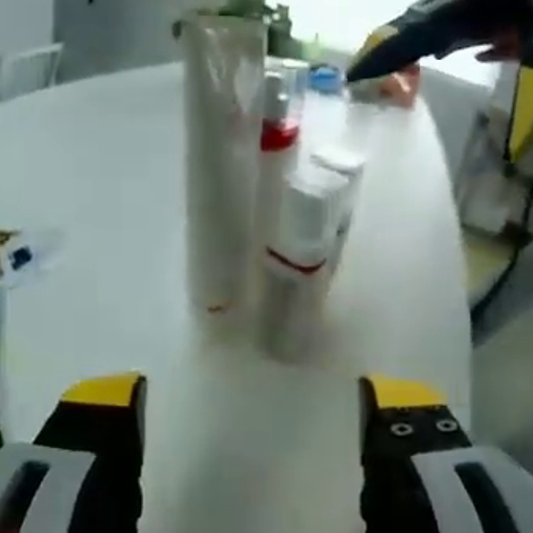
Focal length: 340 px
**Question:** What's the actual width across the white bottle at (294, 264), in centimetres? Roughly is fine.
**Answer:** 3 cm

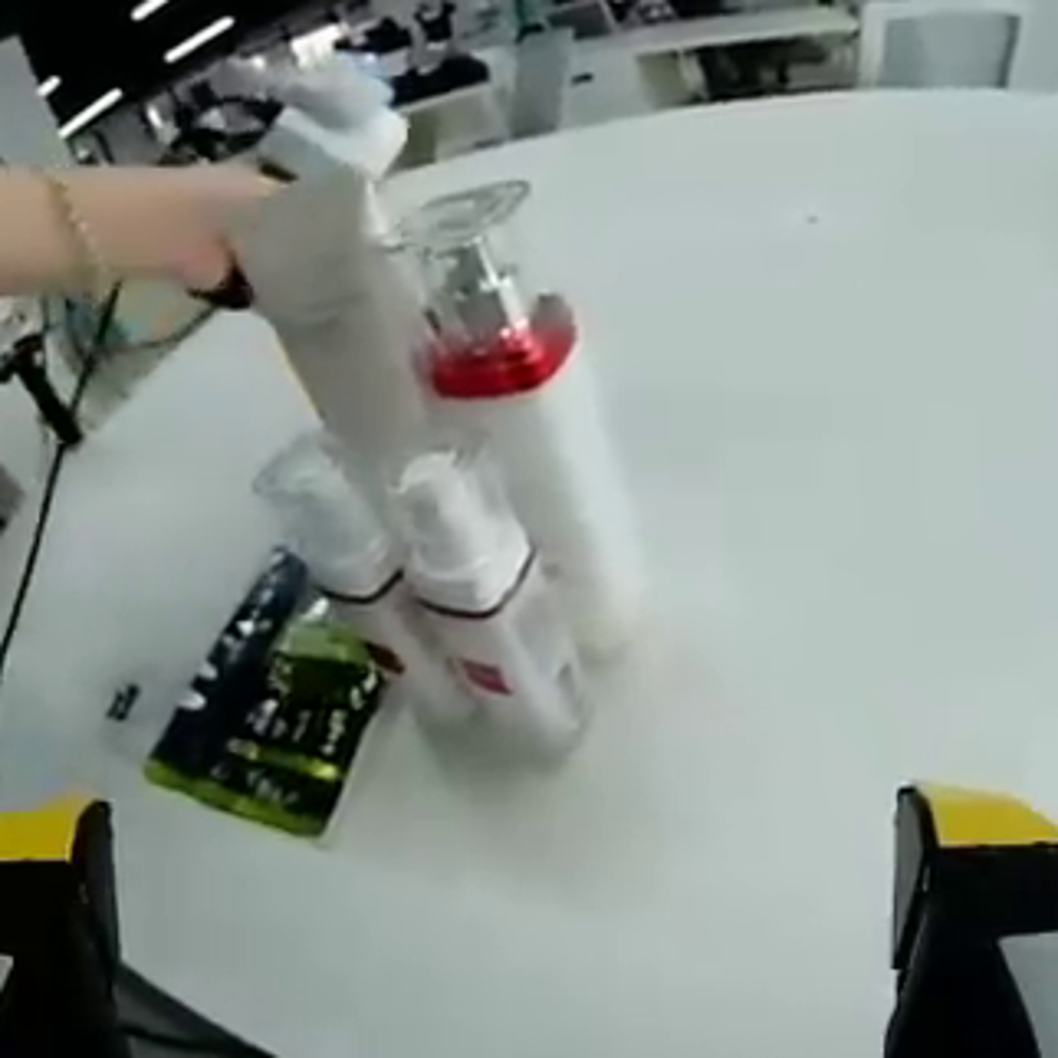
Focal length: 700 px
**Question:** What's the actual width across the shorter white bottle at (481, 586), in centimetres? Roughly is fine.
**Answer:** 3 cm

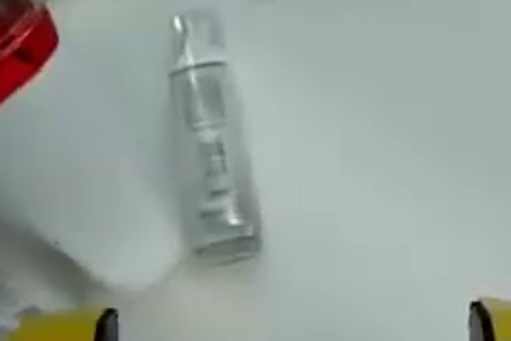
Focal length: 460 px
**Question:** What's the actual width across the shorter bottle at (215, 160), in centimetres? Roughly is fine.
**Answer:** 3 cm

